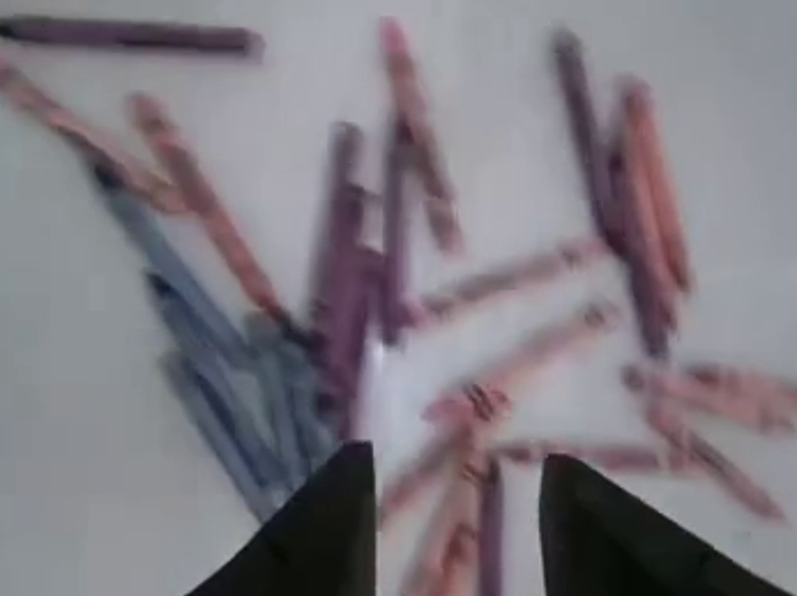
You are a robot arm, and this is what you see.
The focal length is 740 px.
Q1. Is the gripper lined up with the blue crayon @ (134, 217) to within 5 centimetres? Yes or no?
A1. no

